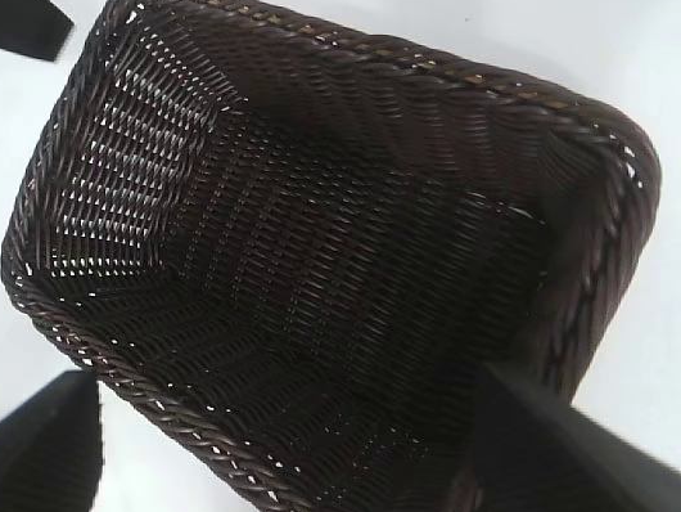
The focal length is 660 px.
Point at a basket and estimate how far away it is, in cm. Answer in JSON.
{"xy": [288, 220], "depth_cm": 38.5}
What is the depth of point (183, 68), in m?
0.394
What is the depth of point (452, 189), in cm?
34.5
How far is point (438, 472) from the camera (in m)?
0.287
